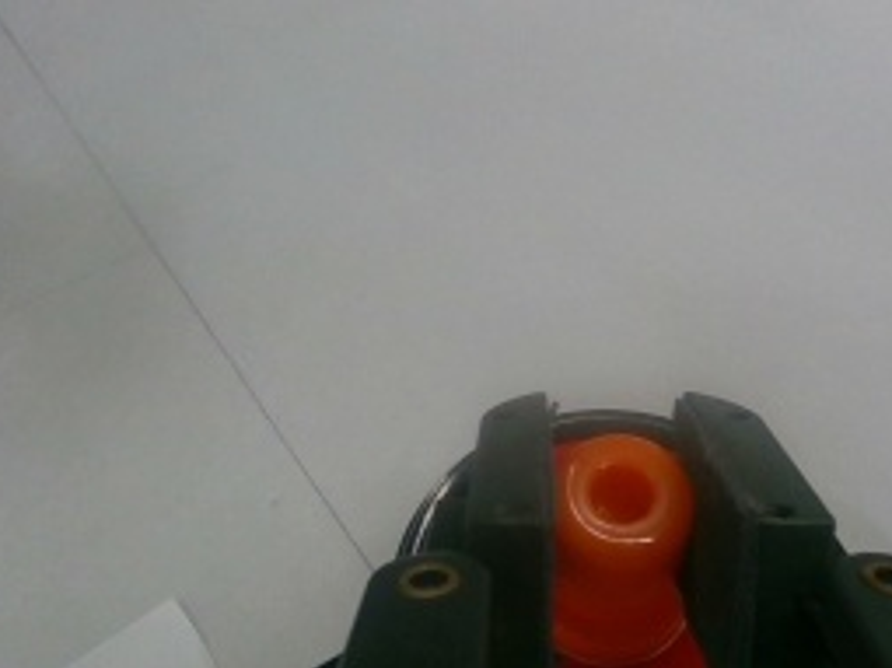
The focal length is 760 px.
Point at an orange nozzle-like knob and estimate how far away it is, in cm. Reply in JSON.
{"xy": [624, 487], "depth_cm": 9.6}
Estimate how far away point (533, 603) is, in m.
0.076
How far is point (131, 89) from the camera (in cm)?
24.2
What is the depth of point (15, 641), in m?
0.131
